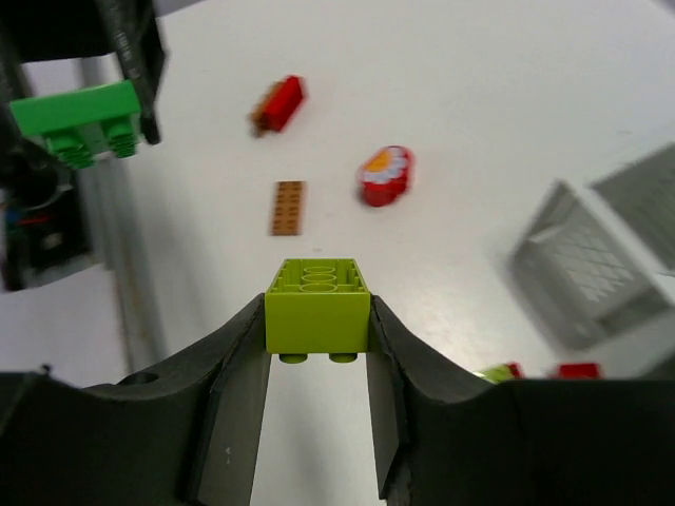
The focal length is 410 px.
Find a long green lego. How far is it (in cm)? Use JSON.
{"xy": [317, 299], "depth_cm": 12.5}
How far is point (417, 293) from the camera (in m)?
0.40
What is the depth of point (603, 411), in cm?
3.3
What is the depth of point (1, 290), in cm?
45.9
